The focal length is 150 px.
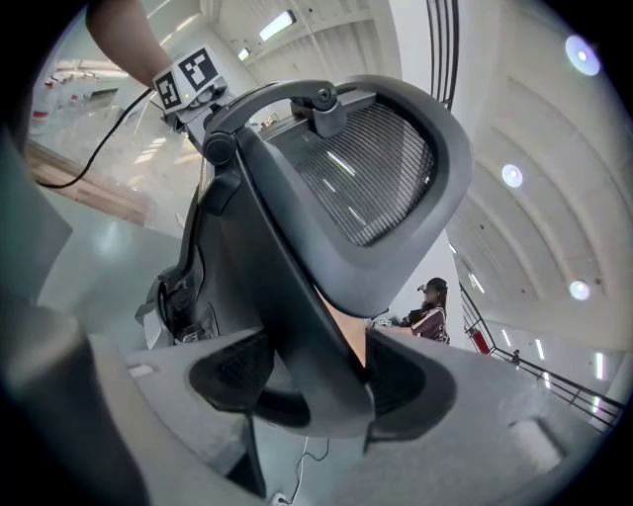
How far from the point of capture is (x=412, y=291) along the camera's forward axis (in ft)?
10.547

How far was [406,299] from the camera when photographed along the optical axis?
3211 mm

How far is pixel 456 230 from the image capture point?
16.234 feet
